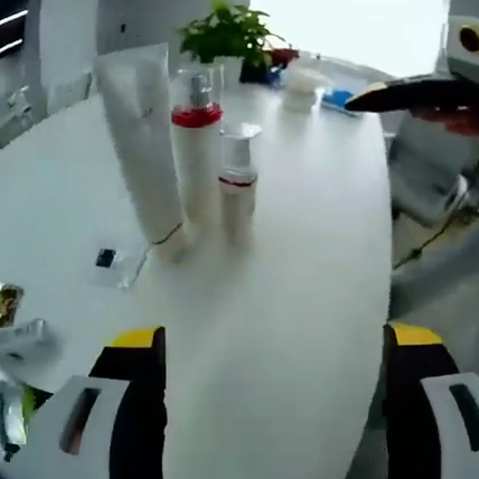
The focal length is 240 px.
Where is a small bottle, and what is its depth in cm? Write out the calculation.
Pixel: (236, 180)
Edges: (218, 182), (255, 184)
Apparent size = √((255 - 218)² + (184 - 182)²) = 37 px
Physical size ≈ 3.0 cm
Distance = focal length · physical size / apparent size = 240 · 3.0 / 37 = 19.5 cm
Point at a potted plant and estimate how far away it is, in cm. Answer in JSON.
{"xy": [232, 36], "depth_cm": 61.6}
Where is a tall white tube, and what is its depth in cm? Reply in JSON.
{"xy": [132, 75], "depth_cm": 10.5}
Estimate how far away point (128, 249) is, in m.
0.225
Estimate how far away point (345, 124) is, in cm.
60.7
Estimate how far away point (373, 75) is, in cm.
162.0
